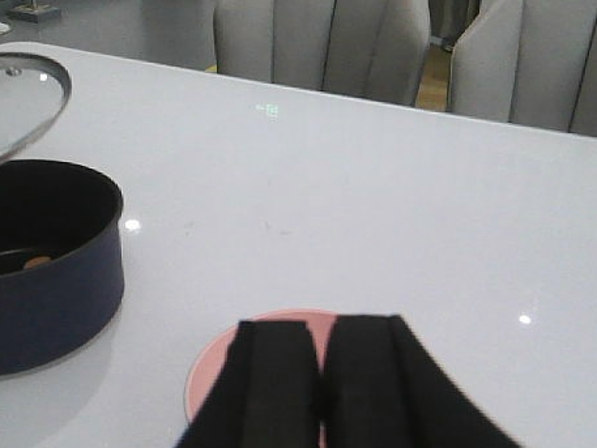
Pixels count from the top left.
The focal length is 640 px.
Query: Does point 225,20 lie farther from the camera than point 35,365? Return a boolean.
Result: True
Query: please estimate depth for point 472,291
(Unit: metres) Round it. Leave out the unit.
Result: 0.54
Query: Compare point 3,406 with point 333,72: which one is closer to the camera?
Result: point 3,406
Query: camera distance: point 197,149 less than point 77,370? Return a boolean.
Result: False
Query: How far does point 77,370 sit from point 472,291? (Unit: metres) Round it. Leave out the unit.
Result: 0.32
